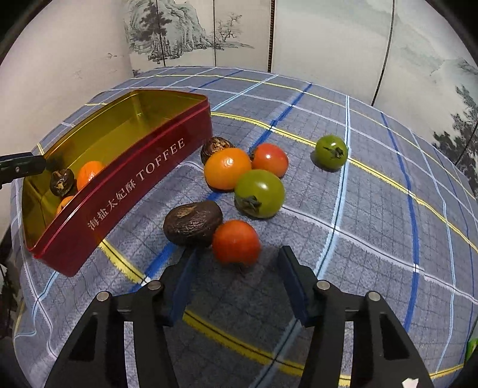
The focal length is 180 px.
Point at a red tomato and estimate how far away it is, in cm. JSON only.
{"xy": [236, 242], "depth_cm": 10.2}
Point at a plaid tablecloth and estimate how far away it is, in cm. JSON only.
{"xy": [373, 209], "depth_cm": 14.9}
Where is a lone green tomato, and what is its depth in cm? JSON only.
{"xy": [332, 151], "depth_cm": 16.0}
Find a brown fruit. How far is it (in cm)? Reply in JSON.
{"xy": [193, 223], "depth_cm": 10.9}
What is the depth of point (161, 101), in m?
0.223
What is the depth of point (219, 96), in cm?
30.2
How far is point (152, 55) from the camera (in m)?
1.037
